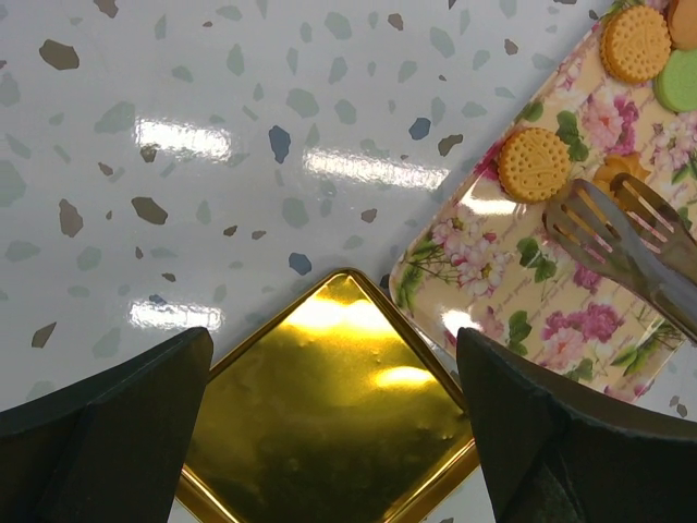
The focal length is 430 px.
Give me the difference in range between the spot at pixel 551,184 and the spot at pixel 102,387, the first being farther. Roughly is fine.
about 18 centimetres

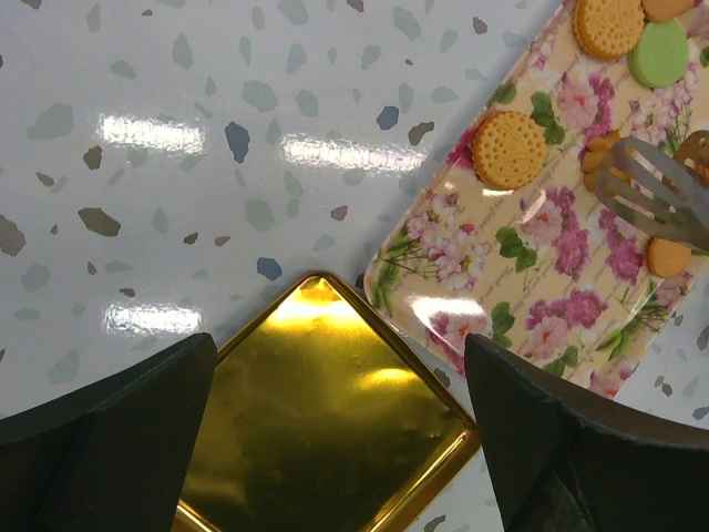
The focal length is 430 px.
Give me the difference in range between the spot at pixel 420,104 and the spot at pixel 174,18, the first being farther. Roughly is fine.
about 4 centimetres

